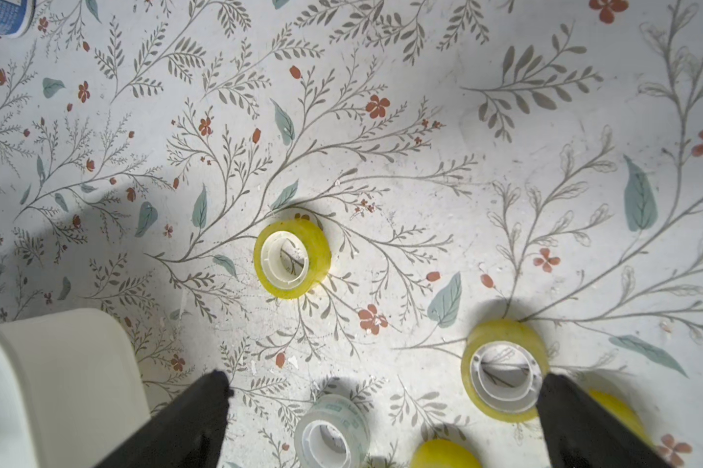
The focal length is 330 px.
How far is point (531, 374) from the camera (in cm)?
17.3
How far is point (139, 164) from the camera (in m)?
0.275
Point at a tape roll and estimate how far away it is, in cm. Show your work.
Location: (289, 259)
Edges: (255, 270), (328, 246)
Apparent size = sqrt((328 - 255)^2 + (270 - 246)^2) = 77 px
Physical size: about 5.1 cm
Depth = focal length * physical size / apparent size = 330 * 5.1 / 77 = 21.9 cm
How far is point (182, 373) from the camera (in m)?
0.271
